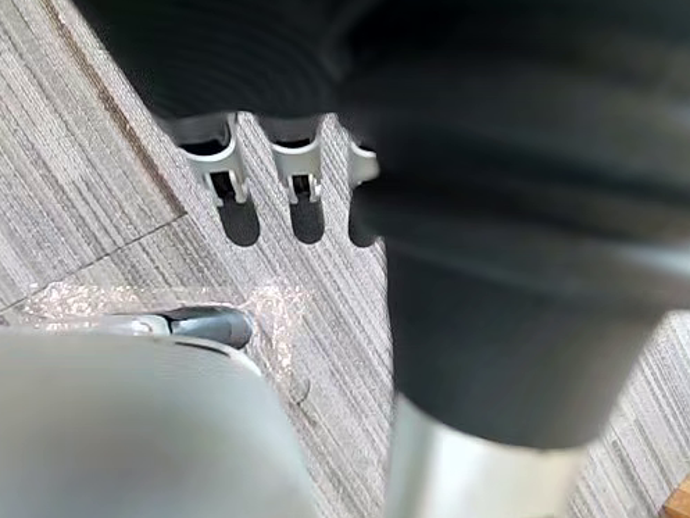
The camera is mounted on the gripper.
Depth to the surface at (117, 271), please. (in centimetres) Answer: 62.3 cm.
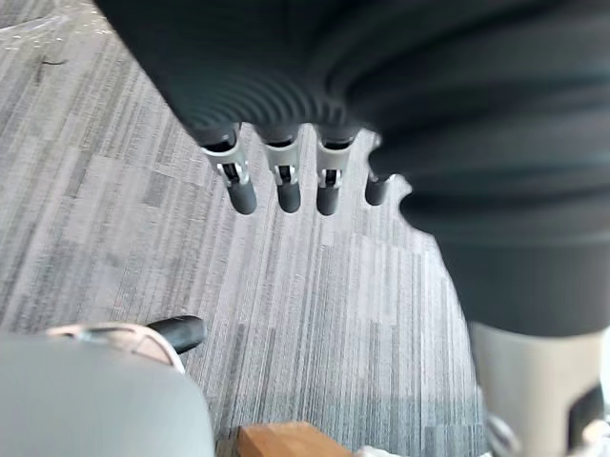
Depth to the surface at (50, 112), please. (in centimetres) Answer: 53.4 cm.
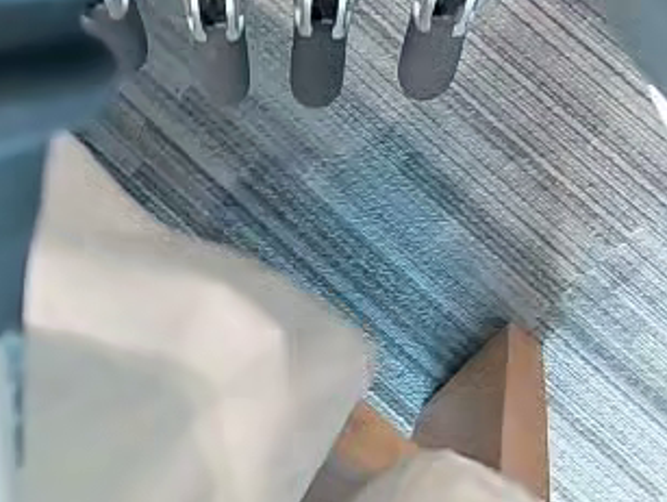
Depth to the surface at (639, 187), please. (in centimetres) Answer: 58.5 cm.
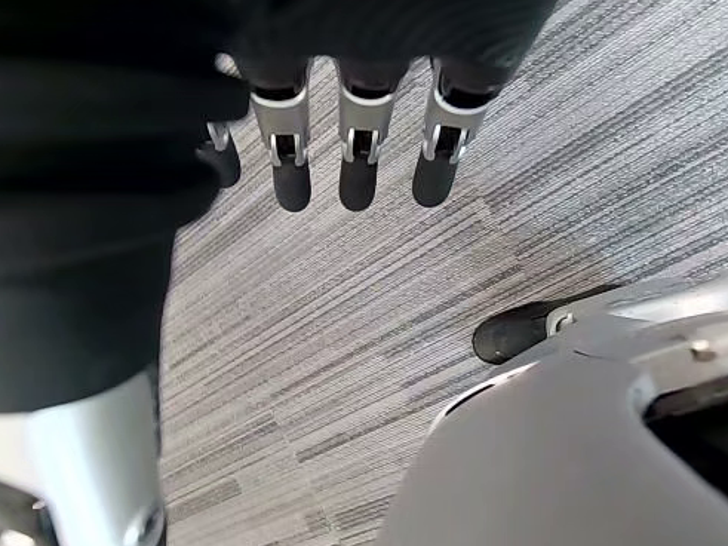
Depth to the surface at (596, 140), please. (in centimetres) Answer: 54.5 cm.
